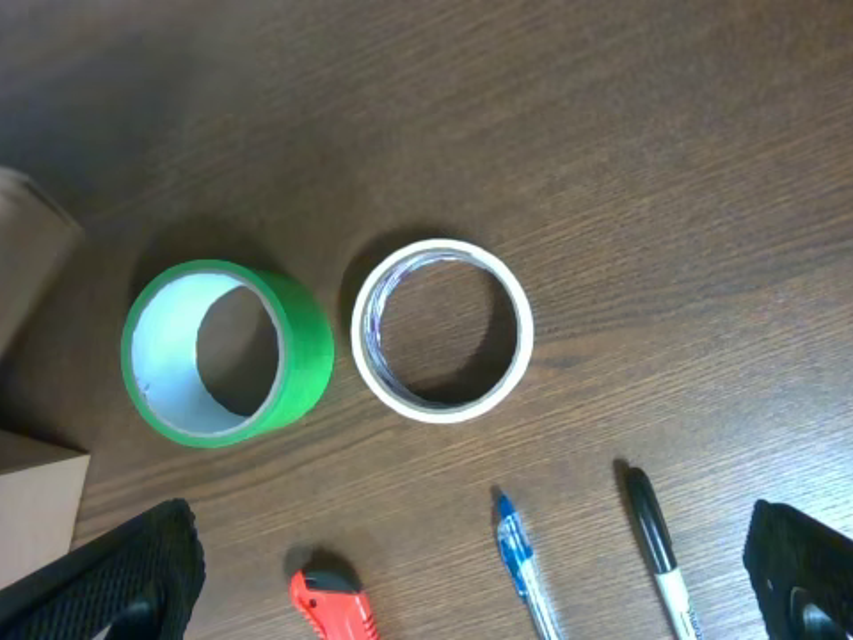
**Determine whether the white tape roll at (430, 251) is within 10 inches of the end-effector fingertips. Reply YES or NO.**
YES.

**For the fingers to point straight at the pen at (516, 552), how much horizontal and vertical travel is needed in inches? No need to be exact.**
Right by 1 inch, down by 6 inches.

**Along the approach vector, what's the offset from the TCP to the green tape roll at (169, 393) in inches? No need to be exact.**
7 inches.

**Do I correct left or right to get aligned with the green tape roll at (169, 393)?**
Left.

